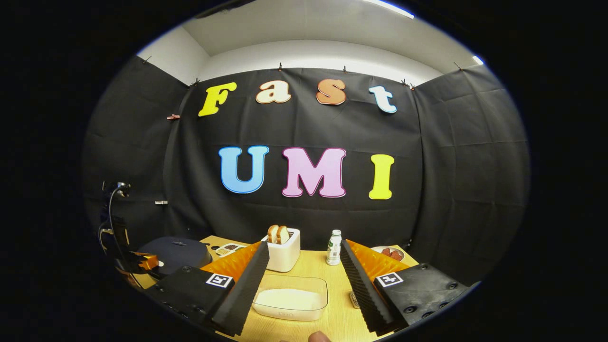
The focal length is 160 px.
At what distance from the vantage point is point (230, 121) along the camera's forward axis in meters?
0.835

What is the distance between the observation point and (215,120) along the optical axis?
81.8cm

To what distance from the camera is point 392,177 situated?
83.1cm

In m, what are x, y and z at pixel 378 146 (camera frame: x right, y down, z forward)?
(0.466, -0.198, 0.854)

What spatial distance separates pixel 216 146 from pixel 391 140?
113.0cm

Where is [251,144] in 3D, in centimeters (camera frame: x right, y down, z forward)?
(-31.4, -20.0, 84.5)

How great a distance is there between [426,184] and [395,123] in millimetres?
534

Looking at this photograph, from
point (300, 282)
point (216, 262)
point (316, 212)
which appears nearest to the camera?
point (216, 262)

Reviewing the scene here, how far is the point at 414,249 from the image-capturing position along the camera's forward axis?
727mm

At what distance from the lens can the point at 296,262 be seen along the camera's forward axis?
1.915 feet

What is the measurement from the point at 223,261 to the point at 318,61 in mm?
1478

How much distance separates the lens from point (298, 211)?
32.09 inches

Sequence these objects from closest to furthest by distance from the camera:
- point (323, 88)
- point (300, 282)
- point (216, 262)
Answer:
point (216, 262)
point (300, 282)
point (323, 88)

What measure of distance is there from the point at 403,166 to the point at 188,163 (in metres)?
1.381

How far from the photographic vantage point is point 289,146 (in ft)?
2.789

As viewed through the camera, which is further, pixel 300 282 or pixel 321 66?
pixel 321 66

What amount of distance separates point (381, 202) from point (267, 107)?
38.67 inches

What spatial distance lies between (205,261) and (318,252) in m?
0.575

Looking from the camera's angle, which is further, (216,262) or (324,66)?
(324,66)

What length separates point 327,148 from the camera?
85.1 cm

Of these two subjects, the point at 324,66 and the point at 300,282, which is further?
the point at 324,66

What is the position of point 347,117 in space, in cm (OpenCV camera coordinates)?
(27.8, -41.5, 87.6)

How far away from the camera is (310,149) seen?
850mm
